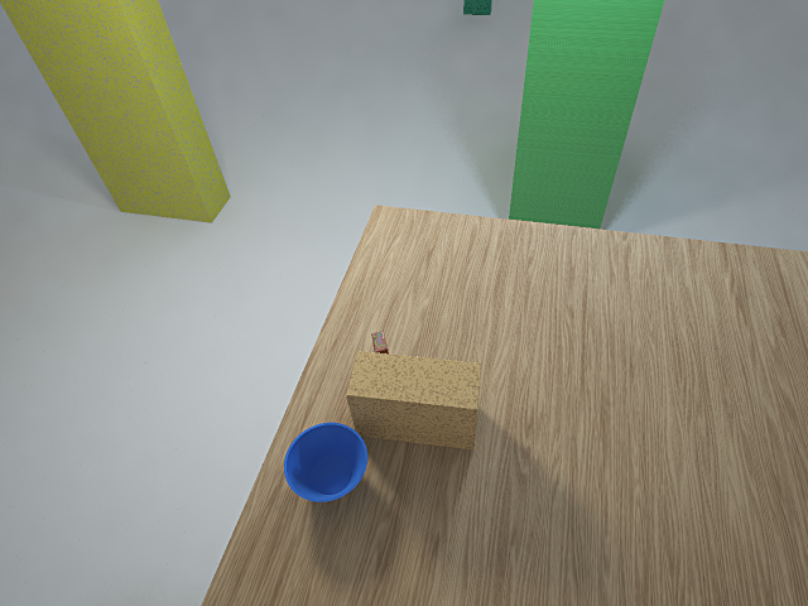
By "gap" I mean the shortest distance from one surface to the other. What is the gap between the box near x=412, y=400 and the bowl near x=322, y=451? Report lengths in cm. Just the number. 1.1
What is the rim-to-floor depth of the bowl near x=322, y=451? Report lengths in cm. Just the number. 3.9
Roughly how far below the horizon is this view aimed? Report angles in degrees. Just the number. 48
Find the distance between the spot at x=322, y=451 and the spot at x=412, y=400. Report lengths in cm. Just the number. 14.7
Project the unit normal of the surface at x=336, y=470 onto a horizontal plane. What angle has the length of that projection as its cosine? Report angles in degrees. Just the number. 90
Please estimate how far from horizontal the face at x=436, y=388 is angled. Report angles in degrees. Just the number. 0
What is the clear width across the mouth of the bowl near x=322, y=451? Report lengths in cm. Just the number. 9.3
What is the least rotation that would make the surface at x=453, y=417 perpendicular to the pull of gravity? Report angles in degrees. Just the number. 90
